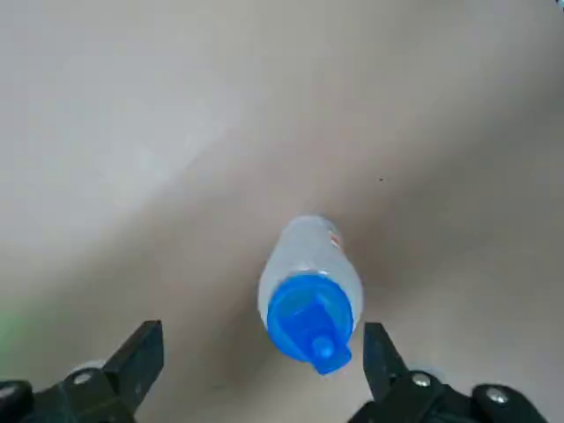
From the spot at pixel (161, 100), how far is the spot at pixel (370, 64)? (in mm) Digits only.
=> 285
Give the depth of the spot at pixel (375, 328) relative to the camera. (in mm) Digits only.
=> 128
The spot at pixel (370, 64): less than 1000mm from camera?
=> Yep
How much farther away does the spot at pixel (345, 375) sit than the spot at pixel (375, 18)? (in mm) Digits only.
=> 73
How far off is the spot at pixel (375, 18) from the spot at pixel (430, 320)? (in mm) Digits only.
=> 414
